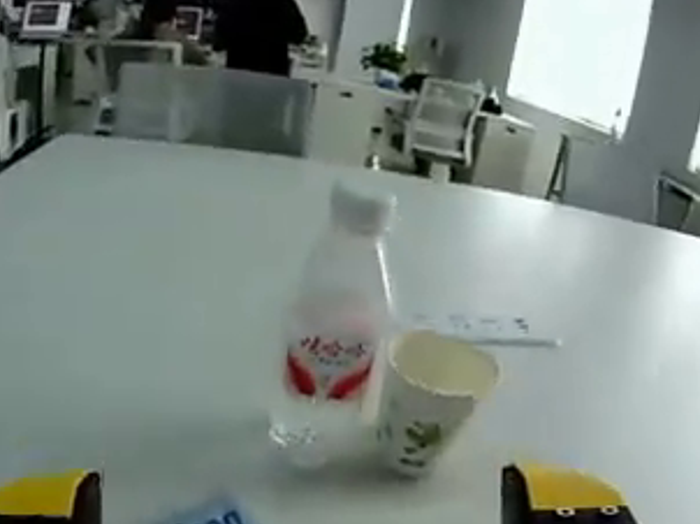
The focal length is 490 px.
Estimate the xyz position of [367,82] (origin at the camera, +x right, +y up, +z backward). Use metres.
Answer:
(0.145, 1.320, -3.456)

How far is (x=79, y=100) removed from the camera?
3.759m

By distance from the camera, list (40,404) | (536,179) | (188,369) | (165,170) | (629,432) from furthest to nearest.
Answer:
(536,179)
(165,170)
(629,432)
(188,369)
(40,404)

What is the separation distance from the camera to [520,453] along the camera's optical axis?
33.9cm

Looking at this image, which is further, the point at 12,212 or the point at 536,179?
the point at 536,179

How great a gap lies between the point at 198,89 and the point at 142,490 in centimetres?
90.5

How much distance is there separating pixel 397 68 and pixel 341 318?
11.945 feet

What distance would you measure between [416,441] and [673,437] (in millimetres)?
299

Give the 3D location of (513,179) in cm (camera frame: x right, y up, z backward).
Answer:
(118.4, 58.6, -337.4)

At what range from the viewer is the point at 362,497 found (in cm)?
27.8

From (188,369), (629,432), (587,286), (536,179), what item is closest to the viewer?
(188,369)

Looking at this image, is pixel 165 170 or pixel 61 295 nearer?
pixel 61 295

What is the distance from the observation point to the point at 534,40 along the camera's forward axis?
385.6 cm

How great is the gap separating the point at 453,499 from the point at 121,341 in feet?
0.900

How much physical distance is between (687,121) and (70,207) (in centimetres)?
298.5

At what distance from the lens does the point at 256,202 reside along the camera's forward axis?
0.698 m

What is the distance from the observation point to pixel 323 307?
0.243m

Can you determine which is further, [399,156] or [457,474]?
[399,156]

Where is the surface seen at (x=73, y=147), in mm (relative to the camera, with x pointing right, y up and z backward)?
(-511, 216, -792)

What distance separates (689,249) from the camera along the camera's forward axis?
108.0cm

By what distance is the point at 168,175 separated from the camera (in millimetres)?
743

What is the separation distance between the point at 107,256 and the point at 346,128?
284.0 cm

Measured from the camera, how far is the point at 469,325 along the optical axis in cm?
50.2
